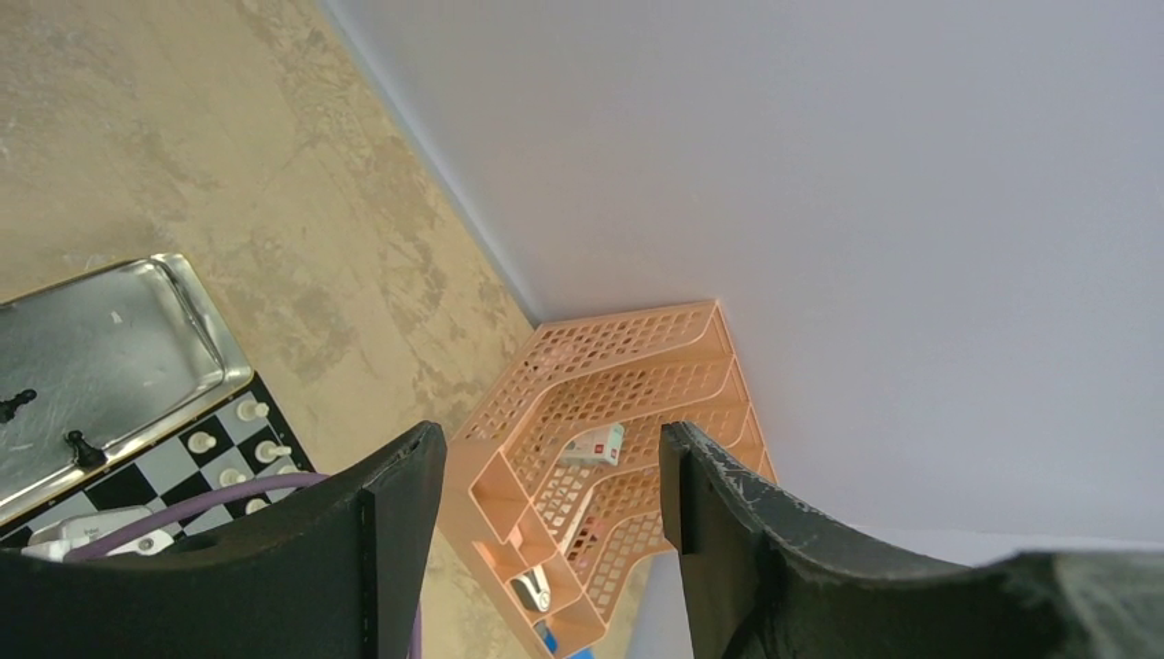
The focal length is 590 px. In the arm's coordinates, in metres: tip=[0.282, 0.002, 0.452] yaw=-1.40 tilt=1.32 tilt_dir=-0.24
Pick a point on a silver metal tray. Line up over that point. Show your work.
Silver metal tray: pixel (122, 350)
Going straight down, the gripper lands at: (3, 470)
Offset right in the picture: about 0.047 m
Offset up in the picture: about 0.088 m
Picture right, in the arm's axes = (cos(yaw), sin(yaw)) = (cos(-1.40), sin(-1.40)) = (0.170, -0.985)
Picture up, in the arm's axes = (-sin(yaw), cos(yaw)) = (0.985, 0.170)
Move = offset right * picture right + offset up * picture up = 0.047 * (0.170, -0.985) + 0.088 * (0.985, 0.170) = (0.095, -0.031) m
New position = tip + move = (0.282, 0.002) + (0.095, -0.031) = (0.377, -0.029) m
Distance to move = sqrt(0.095^2 + (-0.031)^2) = 0.100 m
Lined up already (within 0.02 m)? 0.100 >= 0.02, so no
